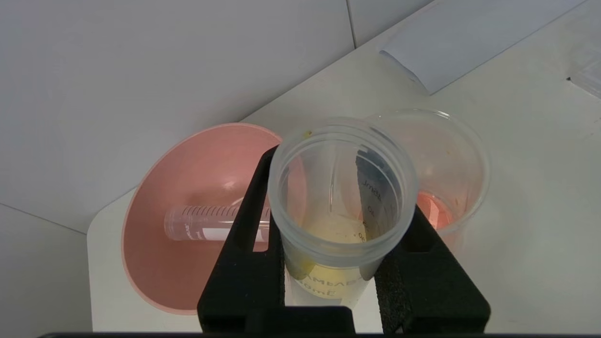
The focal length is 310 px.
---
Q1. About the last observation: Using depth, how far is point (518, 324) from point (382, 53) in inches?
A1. 11.2

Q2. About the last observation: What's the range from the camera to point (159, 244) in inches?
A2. 10.2

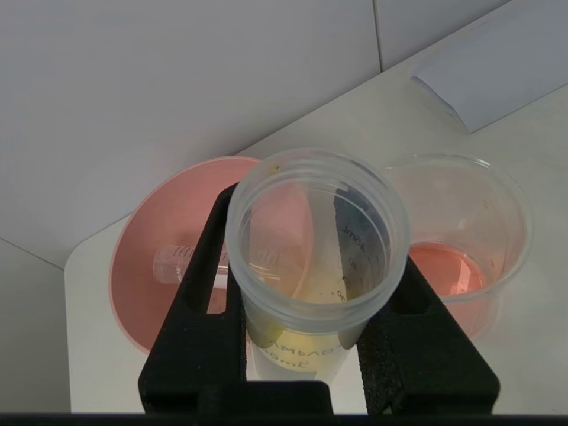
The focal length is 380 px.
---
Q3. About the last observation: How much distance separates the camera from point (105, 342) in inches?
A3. 12.9

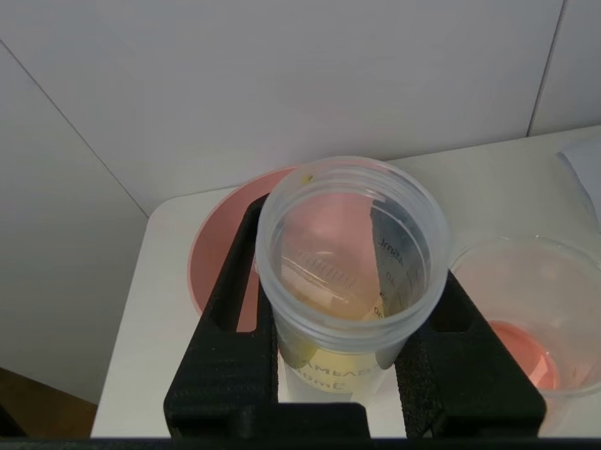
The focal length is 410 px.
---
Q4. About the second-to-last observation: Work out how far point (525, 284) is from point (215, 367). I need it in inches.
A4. 10.2

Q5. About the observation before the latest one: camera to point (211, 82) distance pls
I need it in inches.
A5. 12.7

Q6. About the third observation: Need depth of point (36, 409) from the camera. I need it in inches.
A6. 44.0

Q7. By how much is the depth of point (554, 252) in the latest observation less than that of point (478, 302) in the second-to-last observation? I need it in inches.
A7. 2.3

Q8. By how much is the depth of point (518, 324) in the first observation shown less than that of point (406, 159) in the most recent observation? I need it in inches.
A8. 7.4

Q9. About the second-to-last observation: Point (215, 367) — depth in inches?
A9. 2.6

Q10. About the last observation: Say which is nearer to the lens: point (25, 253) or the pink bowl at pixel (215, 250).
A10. pink bowl at pixel (215, 250)

